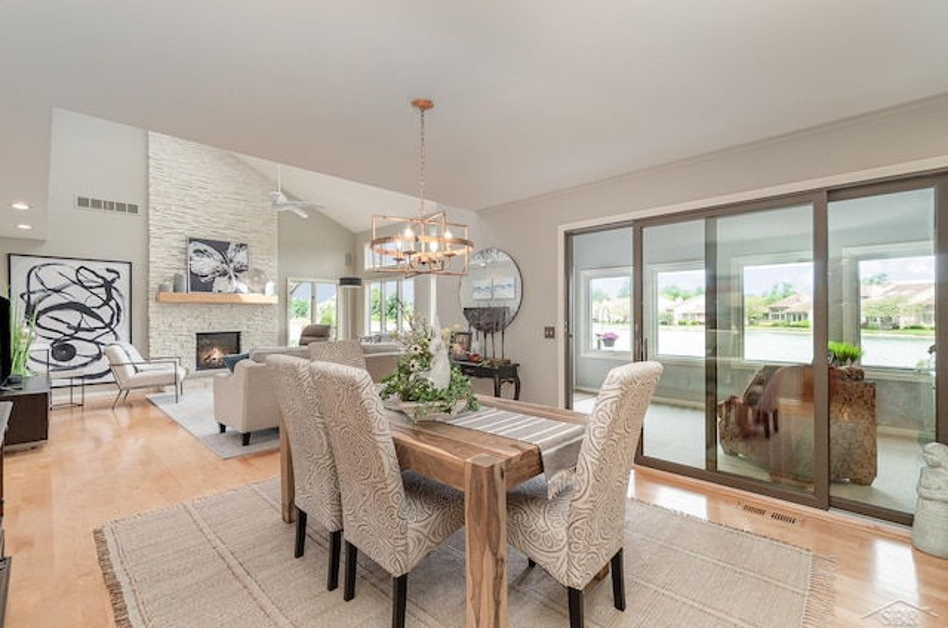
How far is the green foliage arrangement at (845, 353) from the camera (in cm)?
280.5
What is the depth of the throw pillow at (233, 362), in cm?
444.9
